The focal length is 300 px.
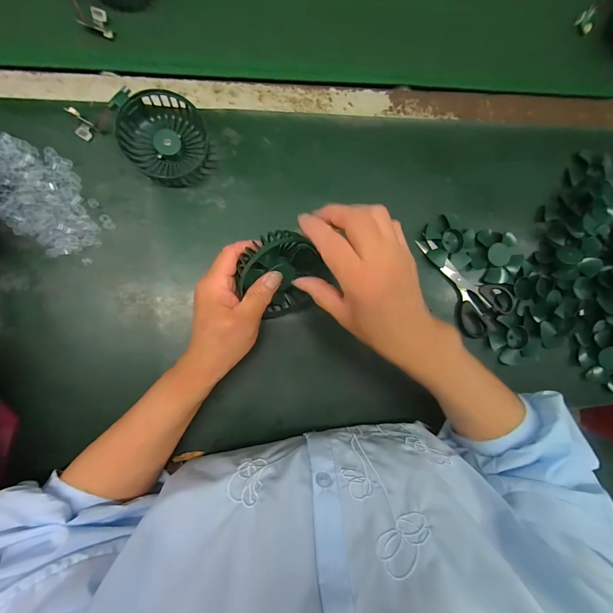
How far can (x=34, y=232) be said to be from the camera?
33.4 cm

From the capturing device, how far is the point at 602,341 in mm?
407

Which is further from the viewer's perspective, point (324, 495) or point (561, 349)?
point (561, 349)

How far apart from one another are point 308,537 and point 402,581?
68 millimetres

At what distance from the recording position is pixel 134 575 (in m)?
0.196

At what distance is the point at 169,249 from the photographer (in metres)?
0.357

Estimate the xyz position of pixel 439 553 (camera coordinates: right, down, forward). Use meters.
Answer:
(0.092, 0.171, 0.202)

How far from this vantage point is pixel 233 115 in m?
0.368

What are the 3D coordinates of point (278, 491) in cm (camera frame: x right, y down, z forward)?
(-2.2, 14.7, 23.9)

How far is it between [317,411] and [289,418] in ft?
0.119

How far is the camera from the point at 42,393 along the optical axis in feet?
1.117

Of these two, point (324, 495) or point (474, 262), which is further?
point (474, 262)

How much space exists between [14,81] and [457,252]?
1.781ft

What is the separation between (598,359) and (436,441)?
0.298 meters

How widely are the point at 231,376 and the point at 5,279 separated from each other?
0.263m

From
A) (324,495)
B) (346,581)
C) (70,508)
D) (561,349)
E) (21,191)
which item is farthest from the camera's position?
(561,349)

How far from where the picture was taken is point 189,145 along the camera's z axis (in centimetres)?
36.1

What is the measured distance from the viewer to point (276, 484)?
0.797 feet

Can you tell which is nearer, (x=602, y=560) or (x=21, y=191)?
(x=602, y=560)

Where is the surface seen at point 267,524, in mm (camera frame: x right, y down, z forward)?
(-28, 161, 220)

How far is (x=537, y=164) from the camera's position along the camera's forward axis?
411 mm

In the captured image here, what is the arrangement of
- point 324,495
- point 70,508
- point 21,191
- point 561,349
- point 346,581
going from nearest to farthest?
point 346,581 < point 324,495 < point 70,508 < point 21,191 < point 561,349

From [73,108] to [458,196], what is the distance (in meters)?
0.462
